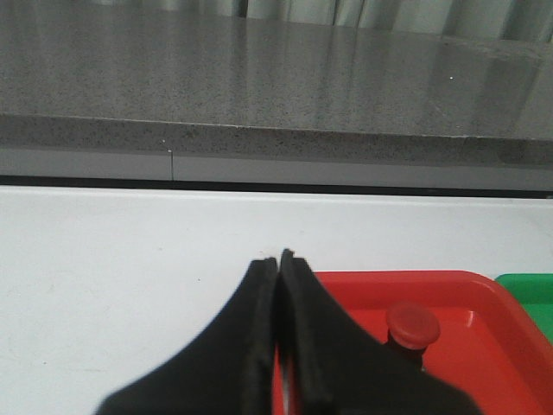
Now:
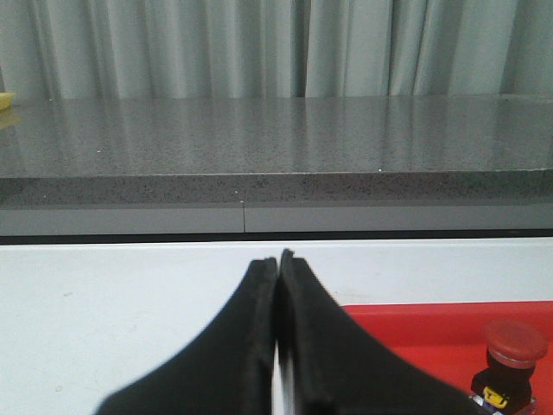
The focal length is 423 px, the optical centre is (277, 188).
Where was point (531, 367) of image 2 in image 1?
[424, 348]
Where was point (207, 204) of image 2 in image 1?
[132, 151]
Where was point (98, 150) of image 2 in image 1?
[5, 76]
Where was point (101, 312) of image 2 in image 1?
[14, 269]
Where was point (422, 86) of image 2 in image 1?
[368, 18]
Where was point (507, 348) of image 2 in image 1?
[403, 335]
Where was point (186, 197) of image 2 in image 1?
[108, 143]
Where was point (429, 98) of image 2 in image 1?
[373, 34]
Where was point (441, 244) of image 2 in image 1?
[364, 200]
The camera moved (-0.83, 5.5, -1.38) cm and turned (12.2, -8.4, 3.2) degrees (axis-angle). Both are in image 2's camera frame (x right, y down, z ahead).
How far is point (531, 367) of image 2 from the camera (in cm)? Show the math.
In image 1: (424, 348)
Lens distortion: small
With the camera's turn undone = (424, 348) rotated by (-12.2, 8.4, -3.2) degrees = (534, 466)
Shift in y = 466 - 367 = 99 px
Pixels from centre = 466 - 188 = 278 px
Depth = (focal length * move down - pixels from centre * move ahead) / shift = (423 * 5.5 - 278 * (-1.38)) / 99 = (2326.5 - (-383.64)) / 99 = 2710.14 / 99 = 27.4 cm
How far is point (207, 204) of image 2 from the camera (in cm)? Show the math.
In image 1: (132, 151)
Lens distortion: small
With the camera's turn undone = (132, 151) rotated by (-12.2, 8.4, -3.2) degrees = (199, 247)
Shift in y = 247 - 204 = 43 px
Pixels from centre = 247 - 188 = 59 px
Depth = (focal length * move down - pixels from centre * move ahead) / shift = (423 * 5.5 - 59 * (-1.38)) / 43 = (2326.5 - (-81.42)) / 43 = 2407.92 / 43 = 56.0 cm
